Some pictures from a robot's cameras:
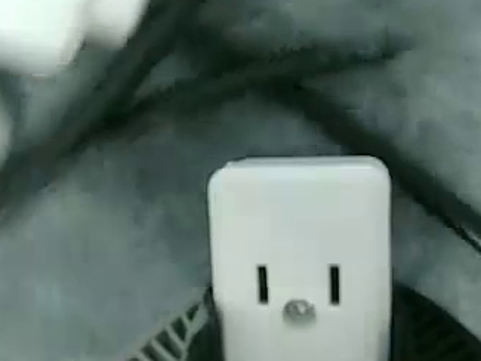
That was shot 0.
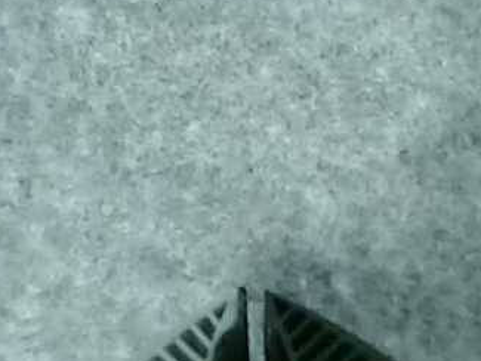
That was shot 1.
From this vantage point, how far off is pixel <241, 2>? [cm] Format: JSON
{"answer_cm": 13.8}

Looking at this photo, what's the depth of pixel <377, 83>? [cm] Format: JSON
{"answer_cm": 13.7}

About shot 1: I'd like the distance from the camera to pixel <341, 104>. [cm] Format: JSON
{"answer_cm": 13.7}

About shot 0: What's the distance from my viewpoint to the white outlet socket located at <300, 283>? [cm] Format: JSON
{"answer_cm": 10.9}

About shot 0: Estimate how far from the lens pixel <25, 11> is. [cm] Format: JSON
{"answer_cm": 10.7}

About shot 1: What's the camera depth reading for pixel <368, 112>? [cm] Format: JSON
{"answer_cm": 13.7}

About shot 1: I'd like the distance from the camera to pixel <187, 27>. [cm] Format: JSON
{"answer_cm": 13.8}

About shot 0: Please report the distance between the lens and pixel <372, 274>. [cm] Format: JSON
{"answer_cm": 10.7}

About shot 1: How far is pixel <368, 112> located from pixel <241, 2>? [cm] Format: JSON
{"answer_cm": 3.4}

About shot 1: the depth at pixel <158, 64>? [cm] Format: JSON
{"answer_cm": 13.9}

